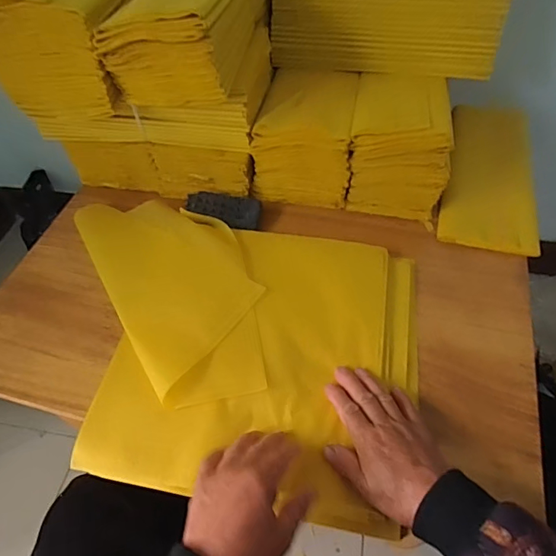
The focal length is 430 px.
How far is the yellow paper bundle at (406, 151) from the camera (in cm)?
61.8
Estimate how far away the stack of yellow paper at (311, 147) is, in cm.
64.1
